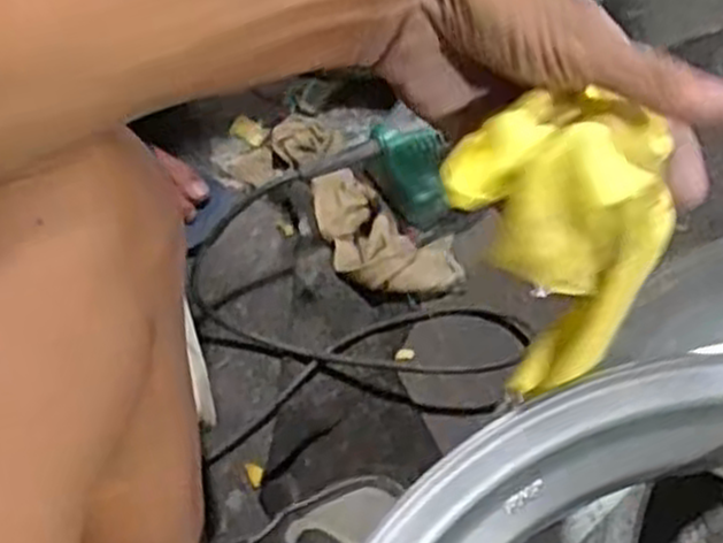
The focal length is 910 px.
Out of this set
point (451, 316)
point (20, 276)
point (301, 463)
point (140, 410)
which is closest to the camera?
point (20, 276)

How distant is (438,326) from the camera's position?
2.698 feet

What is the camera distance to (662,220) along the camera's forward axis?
37.1cm

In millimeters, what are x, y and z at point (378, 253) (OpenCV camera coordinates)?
(15, -16, 808)

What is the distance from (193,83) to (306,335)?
0.478 meters

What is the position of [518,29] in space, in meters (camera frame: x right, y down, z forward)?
(0.057, -0.088, 0.335)

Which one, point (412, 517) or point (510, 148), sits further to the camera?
point (412, 517)

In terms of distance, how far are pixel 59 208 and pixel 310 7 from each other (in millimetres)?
115

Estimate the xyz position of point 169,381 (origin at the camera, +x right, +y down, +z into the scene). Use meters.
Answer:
(-0.087, 0.049, 0.409)

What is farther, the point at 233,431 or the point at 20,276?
the point at 233,431

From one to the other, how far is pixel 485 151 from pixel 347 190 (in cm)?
53.2

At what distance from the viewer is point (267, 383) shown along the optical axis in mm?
782

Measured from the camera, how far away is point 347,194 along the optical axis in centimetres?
86.8

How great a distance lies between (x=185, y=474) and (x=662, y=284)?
373 mm

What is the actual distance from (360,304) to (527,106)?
480mm

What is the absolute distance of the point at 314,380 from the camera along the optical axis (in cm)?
77.8

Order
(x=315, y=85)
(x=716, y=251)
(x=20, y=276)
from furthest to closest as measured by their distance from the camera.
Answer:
1. (x=315, y=85)
2. (x=716, y=251)
3. (x=20, y=276)

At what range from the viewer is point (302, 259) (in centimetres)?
81.5

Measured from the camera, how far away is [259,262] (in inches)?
32.99

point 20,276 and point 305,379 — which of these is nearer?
point 20,276

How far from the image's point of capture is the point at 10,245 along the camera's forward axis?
31.1cm

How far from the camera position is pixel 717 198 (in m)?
0.873
